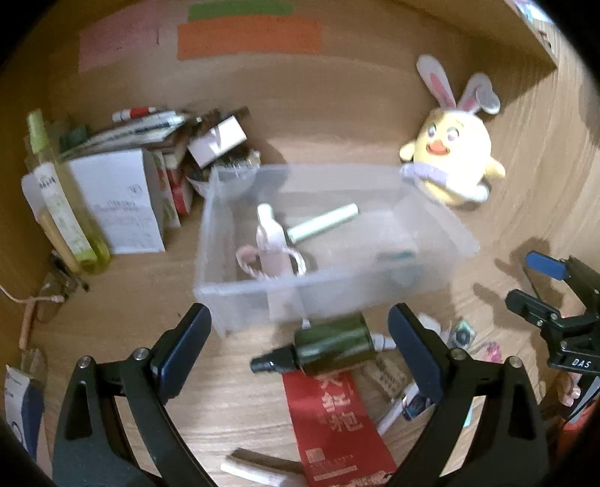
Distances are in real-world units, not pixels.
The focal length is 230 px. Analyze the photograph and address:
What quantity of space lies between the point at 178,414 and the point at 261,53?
1.396ft

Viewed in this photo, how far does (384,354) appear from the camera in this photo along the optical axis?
0.560ft

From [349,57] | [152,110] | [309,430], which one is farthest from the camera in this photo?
[349,57]

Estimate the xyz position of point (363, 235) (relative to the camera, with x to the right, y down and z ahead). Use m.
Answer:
(0.083, -0.010, 0.292)

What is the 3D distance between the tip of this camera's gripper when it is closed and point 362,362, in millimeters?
68

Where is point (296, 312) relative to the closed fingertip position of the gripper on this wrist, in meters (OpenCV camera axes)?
(-0.002, 0.023, 0.055)

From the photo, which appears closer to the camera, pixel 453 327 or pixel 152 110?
pixel 453 327

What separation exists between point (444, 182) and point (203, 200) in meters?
0.36

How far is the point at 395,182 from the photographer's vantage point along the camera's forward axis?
0.989ft

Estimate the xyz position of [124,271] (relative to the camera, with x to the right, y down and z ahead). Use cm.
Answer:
(-21.4, 3.5, 22.1)

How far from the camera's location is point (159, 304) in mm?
199

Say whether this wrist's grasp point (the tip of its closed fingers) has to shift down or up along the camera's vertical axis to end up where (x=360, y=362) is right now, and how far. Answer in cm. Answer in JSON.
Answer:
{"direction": "down", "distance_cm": 5.0}

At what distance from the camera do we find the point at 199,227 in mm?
284

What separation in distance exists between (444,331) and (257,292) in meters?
0.17

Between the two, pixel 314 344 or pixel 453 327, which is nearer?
pixel 314 344

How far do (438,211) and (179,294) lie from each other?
30.4cm

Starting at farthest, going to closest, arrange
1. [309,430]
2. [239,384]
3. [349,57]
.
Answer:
[349,57] > [239,384] > [309,430]

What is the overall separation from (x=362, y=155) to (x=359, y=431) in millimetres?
421

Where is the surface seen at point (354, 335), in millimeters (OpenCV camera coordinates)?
(36, 62, 142)

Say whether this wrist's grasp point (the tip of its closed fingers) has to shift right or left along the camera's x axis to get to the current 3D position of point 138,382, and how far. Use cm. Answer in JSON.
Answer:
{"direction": "left", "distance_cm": 5.0}

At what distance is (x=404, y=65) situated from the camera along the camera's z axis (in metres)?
0.28

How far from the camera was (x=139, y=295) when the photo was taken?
202 millimetres

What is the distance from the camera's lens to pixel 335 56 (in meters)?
0.27

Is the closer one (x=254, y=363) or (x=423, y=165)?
(x=254, y=363)

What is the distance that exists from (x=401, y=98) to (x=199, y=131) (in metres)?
0.35

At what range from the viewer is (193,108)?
27.4cm

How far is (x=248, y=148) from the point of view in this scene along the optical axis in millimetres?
316
